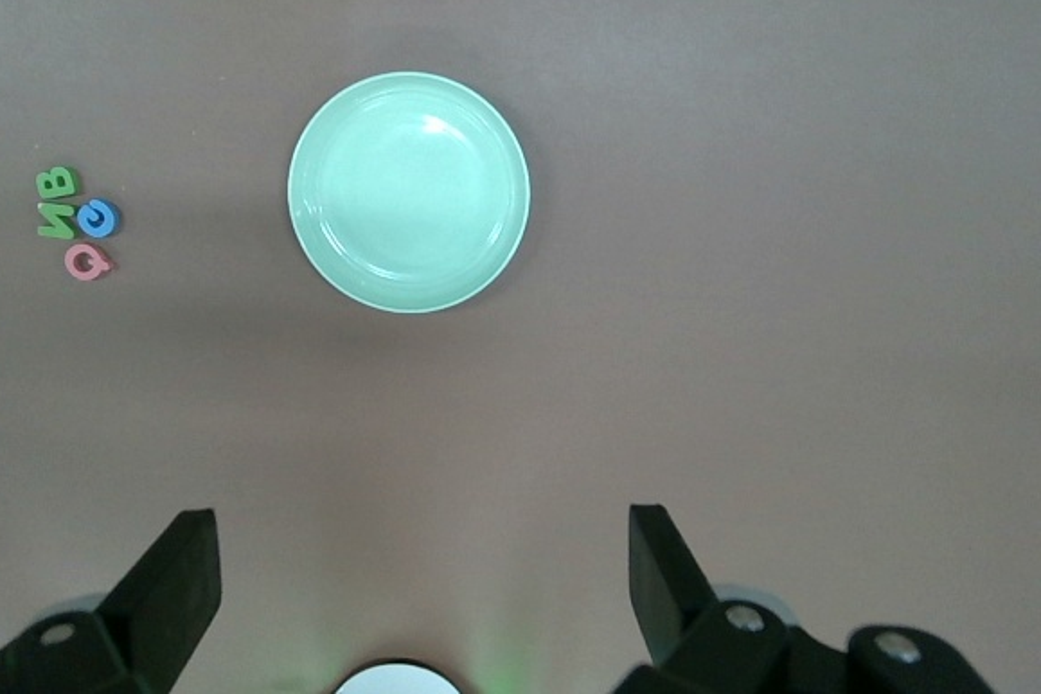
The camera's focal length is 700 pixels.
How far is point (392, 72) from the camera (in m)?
0.58
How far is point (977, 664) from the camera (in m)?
0.68
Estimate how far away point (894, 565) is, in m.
0.66
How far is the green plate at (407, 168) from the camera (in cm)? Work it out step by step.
Actual size ≈ 19.8 cm
Edge pixels: (288, 192), (529, 192)
Size in pixels = 529 - 288 = 241 px
Depth = focal length · actual size / size in pixels = 700 · 19.8 / 241 = 57.5 cm
